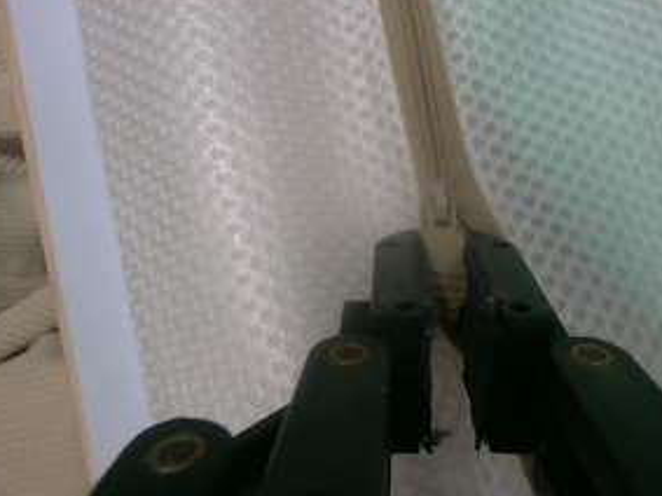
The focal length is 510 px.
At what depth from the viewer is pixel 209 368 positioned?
0.124 m

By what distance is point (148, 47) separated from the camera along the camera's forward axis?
0.133 meters

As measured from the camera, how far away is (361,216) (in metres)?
0.122

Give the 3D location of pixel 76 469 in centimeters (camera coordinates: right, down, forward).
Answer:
(-8.5, 7.5, 18.1)

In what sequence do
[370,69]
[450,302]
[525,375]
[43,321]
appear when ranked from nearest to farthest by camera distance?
[525,375] < [450,302] < [370,69] < [43,321]

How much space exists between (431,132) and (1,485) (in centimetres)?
18.2

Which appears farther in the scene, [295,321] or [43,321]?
[43,321]

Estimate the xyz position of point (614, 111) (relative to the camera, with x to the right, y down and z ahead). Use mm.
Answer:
(74, -36, 125)

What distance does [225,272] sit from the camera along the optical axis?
12.6 centimetres

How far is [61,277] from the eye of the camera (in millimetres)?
129

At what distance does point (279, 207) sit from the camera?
128 millimetres

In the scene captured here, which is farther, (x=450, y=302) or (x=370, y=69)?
(x=370, y=69)

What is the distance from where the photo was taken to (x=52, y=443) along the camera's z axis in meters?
0.183

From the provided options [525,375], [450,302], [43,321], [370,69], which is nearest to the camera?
[525,375]

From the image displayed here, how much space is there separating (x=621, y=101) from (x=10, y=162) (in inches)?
8.37

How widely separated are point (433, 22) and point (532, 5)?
36 mm

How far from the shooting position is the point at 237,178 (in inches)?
5.04

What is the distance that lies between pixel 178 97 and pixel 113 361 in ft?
0.217

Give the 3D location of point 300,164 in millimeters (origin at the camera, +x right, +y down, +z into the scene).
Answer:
(-7, -21, 129)

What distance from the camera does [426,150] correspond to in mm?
108

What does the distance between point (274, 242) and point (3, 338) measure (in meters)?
0.134

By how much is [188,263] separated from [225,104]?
40mm

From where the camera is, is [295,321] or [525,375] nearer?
[525,375]
